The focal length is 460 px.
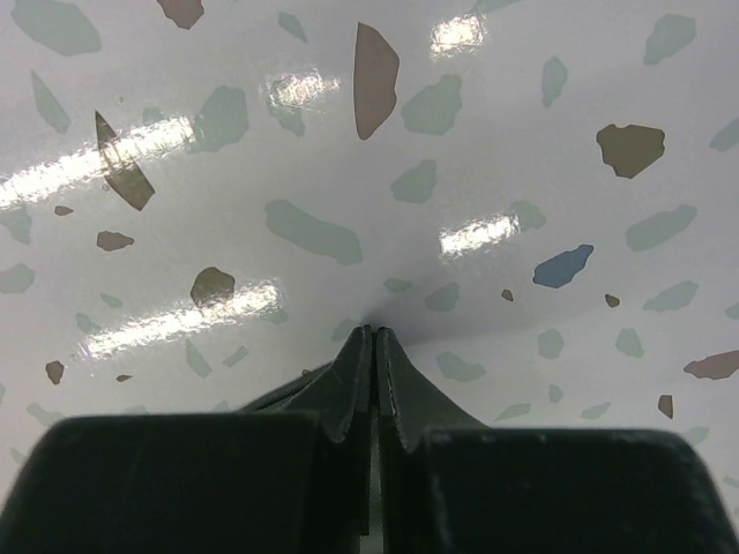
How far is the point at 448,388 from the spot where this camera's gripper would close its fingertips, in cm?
3.4

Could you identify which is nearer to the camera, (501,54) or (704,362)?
(501,54)

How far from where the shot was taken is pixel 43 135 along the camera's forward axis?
122 millimetres

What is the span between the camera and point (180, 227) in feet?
0.441

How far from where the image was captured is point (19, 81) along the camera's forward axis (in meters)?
0.117

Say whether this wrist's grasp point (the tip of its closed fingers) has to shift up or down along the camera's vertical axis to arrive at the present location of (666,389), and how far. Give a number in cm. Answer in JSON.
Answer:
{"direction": "down", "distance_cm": 2.0}

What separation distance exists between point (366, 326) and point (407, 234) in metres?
0.033

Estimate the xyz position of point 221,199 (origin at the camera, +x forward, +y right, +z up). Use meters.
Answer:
(0.131, -0.046, 0.025)

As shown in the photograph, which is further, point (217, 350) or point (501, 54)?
point (217, 350)

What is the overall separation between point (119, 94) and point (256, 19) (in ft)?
0.137

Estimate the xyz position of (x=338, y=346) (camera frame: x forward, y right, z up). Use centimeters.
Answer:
(15.3, -1.3, -2.1)

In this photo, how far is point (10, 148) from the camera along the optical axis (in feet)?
0.406

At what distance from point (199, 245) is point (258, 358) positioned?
0.043 m

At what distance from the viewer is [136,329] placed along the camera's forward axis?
0.490ft

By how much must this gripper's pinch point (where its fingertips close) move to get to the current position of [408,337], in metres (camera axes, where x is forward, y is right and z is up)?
(0.002, 0.011, 0.000)

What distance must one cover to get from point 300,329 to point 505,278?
68 millimetres

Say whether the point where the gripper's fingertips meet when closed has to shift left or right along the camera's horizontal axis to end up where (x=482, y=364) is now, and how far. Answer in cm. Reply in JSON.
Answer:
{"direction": "right", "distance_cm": 3.7}

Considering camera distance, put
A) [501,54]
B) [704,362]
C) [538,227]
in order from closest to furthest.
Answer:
[501,54] → [538,227] → [704,362]

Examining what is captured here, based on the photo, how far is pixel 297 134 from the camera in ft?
0.405

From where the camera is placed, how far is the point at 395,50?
11.5 centimetres

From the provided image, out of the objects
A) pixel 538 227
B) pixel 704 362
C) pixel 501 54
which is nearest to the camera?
pixel 501 54

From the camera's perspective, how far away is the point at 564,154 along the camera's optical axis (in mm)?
127

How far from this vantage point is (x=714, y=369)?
16.0cm

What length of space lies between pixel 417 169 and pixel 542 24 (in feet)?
0.154

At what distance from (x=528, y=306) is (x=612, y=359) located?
3.9cm

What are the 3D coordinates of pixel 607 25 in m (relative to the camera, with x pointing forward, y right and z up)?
(0.113, 0.058, 0.065)

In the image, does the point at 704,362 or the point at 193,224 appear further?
the point at 704,362
